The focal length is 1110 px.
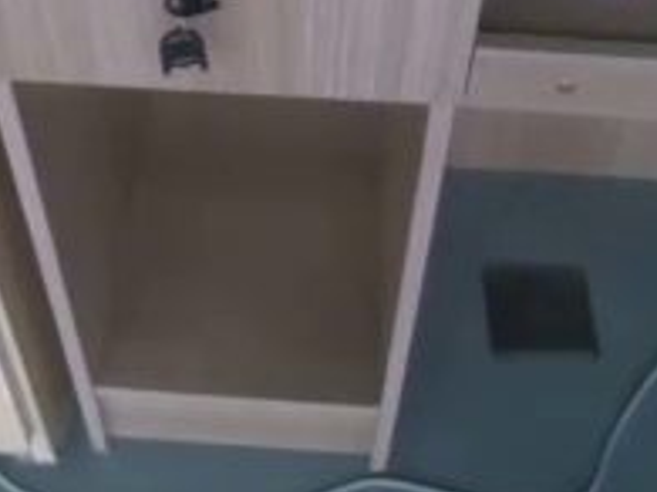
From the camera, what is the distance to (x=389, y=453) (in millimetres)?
1093

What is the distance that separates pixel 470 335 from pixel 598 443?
0.159 metres

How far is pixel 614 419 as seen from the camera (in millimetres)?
1129

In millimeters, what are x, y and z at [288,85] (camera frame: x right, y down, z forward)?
(-23, -91, 630)

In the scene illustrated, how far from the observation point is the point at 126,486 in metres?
1.057

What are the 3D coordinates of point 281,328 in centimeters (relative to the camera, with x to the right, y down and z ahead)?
(-4.3, 7.4, 102.4)

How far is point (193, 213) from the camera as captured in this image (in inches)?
42.23

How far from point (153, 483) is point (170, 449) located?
0.115 ft

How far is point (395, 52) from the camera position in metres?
0.607

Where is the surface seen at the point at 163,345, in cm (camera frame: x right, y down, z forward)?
(-14.7, 8.8, 100.4)

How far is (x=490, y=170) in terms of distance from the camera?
4.163ft

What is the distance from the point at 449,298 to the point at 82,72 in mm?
647

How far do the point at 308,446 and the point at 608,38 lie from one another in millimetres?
567

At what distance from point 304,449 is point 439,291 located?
0.748 feet

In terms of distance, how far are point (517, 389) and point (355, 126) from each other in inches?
12.10

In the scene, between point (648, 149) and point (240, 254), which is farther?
point (648, 149)

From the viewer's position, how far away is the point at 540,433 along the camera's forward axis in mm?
1116

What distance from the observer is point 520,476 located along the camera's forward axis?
1092 mm

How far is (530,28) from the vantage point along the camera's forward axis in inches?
24.44
